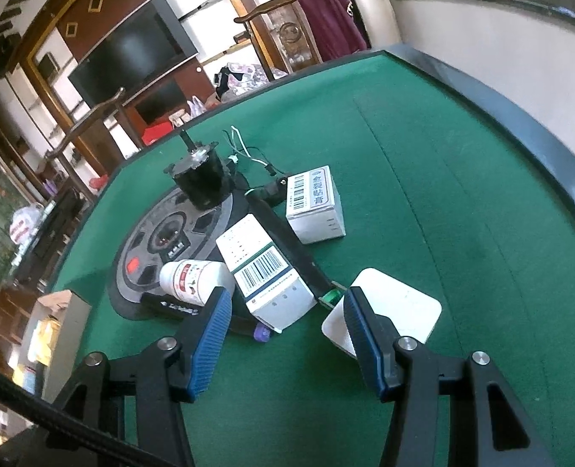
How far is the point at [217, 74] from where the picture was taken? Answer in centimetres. 163.8
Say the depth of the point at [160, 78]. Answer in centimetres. 174.3
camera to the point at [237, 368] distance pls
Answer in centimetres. 15.8
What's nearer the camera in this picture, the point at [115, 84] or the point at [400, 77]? point at [400, 77]
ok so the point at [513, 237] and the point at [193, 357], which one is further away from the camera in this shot point at [513, 237]
